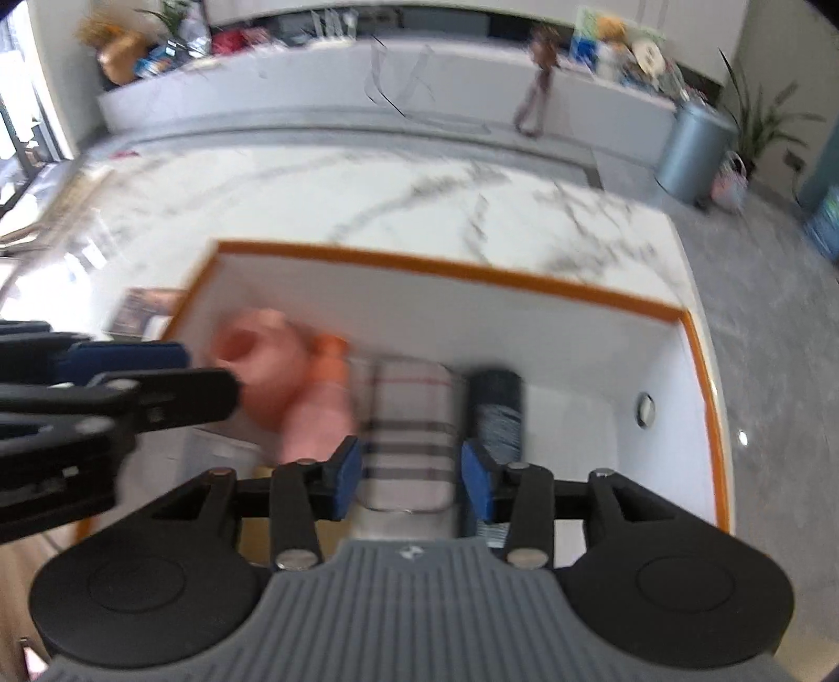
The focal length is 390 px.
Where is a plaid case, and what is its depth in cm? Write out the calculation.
Pixel: (412, 434)
Opposite edges: (368, 434), (455, 439)
Span in pixels = √((455 − 368)² + (439 − 434)²) = 87 px
Actual span ≈ 5.7 cm
Distance = focal length × actual span / span in pixels = 390 × 5.7 / 87 = 25.6 cm
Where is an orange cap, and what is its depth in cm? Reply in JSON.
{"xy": [327, 368], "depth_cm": 26.2}
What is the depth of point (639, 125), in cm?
122.4
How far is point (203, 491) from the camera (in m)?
0.076
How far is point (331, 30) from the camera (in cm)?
131.9
